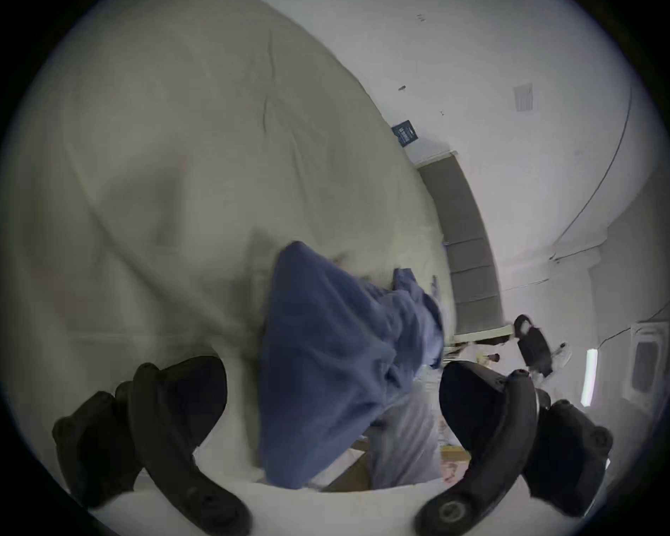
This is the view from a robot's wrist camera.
Estimate depth: the spot at <452, 270>. Use cm.

93.8

If you measured from the camera, how much farther would the spot at <443, 187> be than the spot at <264, 172>? Use cm.

93.9

Work out how far the spot at <264, 172> is from the spot at <214, 134>. Use cm.

4.7

Say the depth of the spot at <283, 146>. Use cm.

15.3

Ranking the spot at <373, 202> and the spot at <356, 192> by distance from the camera, which comes out farther?

spot at <373, 202>

Taking depth into account, what's the distance between the spot at <443, 187> and the spot at <452, 270>? Use cm.

53.6

please estimate depth for the spot at <214, 134>
Use cm.

9.8

